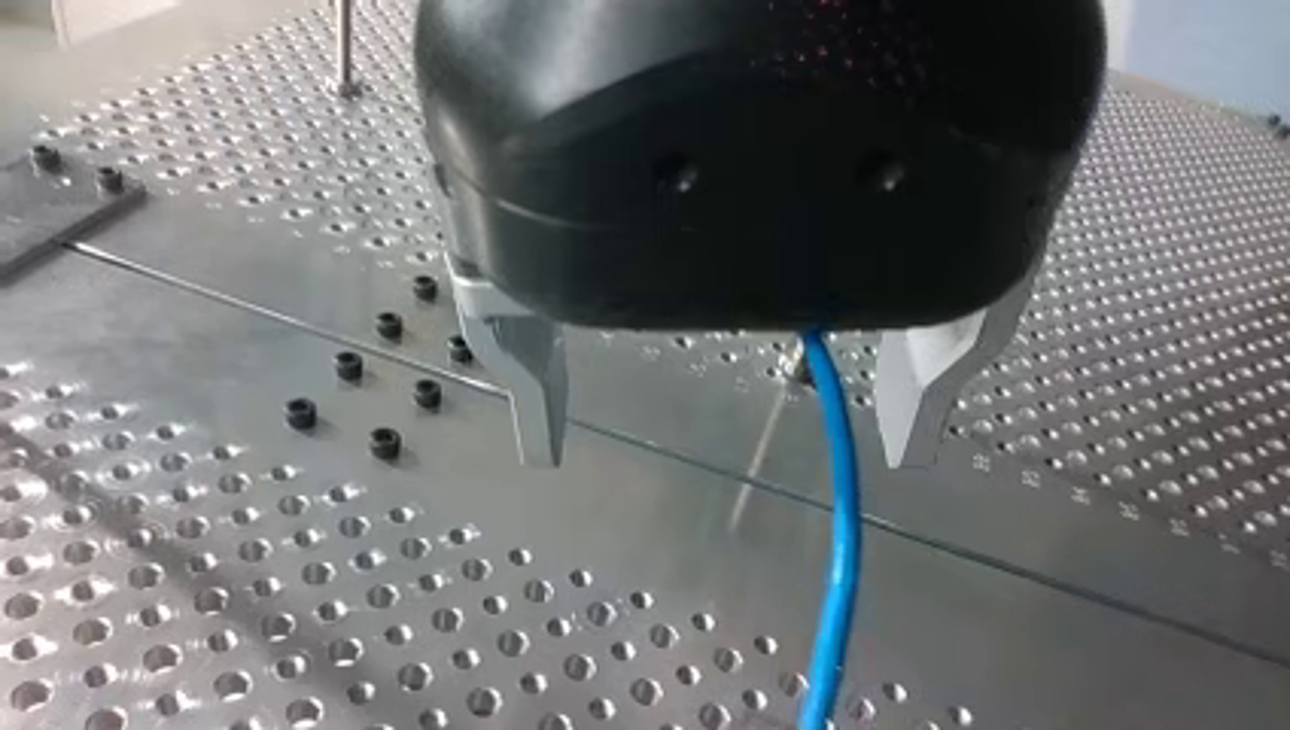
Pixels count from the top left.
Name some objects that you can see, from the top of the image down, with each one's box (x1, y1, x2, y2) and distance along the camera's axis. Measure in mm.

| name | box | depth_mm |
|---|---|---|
| black screw | [30, 146, 61, 170] | 388 |
| black screw | [94, 167, 125, 195] | 386 |
| grey metal plate | [0, 259, 1290, 730] | 276 |
| black screw | [414, 274, 438, 301] | 381 |
| black screw | [377, 313, 405, 341] | 357 |
| black screw | [335, 350, 362, 383] | 333 |
| black screw | [414, 380, 441, 411] | 330 |
| black screw | [286, 398, 316, 429] | 310 |
| black screw | [368, 429, 402, 462] | 311 |

